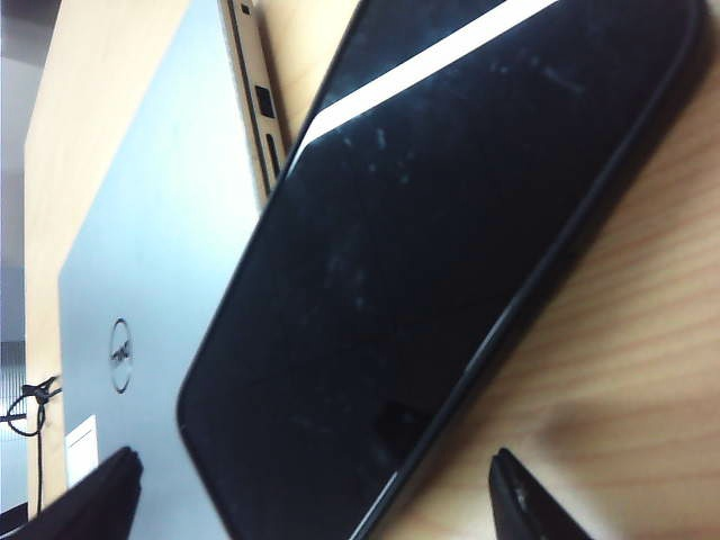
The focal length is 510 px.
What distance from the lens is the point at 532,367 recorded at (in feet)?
0.36

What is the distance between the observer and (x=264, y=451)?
0.14 metres

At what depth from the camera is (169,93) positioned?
0.23 meters

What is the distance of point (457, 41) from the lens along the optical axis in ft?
0.36

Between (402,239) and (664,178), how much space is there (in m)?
0.05

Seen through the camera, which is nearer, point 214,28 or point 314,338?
point 314,338

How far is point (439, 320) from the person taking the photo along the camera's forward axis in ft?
0.34

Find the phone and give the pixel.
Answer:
(450, 225)

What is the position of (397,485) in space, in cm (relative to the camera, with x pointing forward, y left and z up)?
(10.8, -0.7, -4.6)

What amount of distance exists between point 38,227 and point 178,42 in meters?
0.56

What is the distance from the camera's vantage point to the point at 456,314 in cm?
10.3

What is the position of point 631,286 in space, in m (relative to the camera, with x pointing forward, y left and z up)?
(0.095, -0.049, -0.003)

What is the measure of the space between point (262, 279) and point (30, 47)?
1999 millimetres

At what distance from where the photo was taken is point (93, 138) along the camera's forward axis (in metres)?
0.43

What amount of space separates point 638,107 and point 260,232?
3.93 inches

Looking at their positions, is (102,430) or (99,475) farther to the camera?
(102,430)

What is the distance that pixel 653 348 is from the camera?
92 millimetres

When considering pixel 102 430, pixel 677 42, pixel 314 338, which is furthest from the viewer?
pixel 102 430
